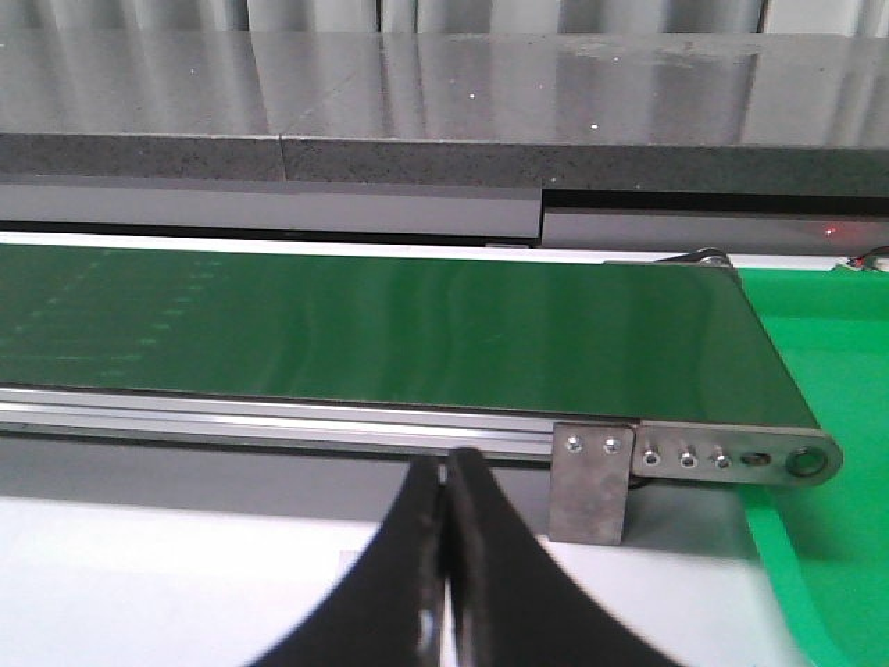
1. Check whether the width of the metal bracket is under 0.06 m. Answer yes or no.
yes
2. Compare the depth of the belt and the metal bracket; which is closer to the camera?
the metal bracket
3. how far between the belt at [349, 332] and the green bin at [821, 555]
0.242 m
